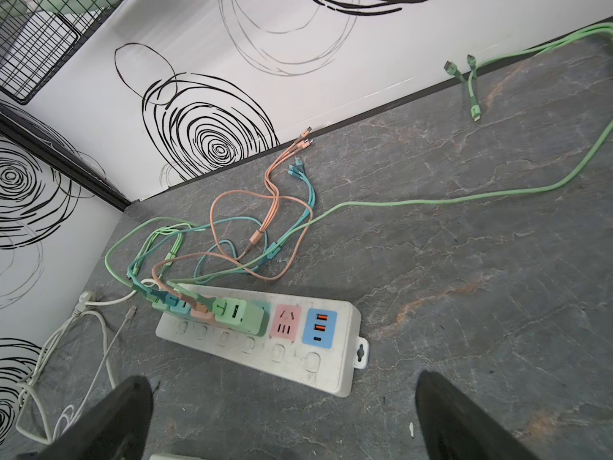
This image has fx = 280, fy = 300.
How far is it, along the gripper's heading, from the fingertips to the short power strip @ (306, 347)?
13.8 cm

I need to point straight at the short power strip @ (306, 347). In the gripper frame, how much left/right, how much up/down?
right 2.7 cm, down 14.1 cm

